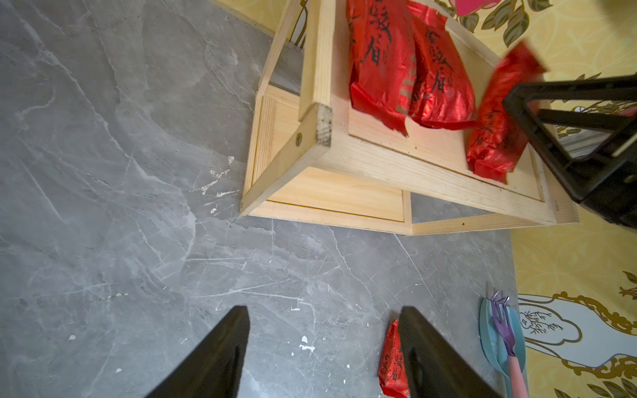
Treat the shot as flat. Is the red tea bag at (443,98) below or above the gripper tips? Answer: above
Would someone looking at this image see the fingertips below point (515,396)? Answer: no
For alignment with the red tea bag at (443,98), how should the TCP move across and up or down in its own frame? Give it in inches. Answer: right 3.3 inches; up 2.9 inches
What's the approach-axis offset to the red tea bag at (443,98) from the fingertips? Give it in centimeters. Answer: 10.0 centimeters
